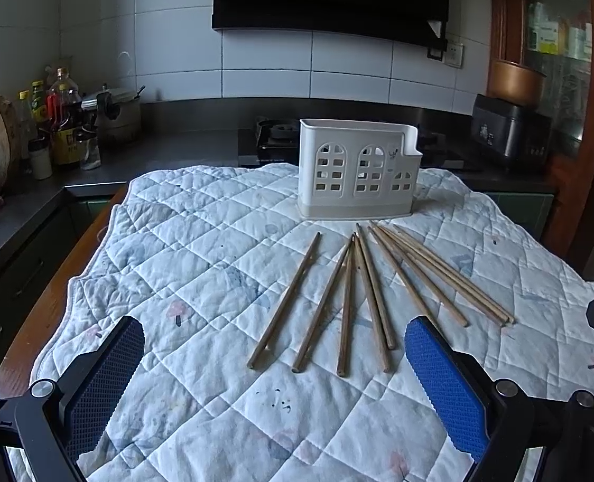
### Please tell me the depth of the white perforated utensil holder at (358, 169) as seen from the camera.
~46 centimeters.

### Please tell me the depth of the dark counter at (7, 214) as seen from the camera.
~50 centimeters.

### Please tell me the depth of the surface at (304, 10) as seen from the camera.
~92 centimeters.

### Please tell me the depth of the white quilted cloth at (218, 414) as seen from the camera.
~22 centimeters.

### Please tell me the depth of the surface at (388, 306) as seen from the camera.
~33 centimeters.

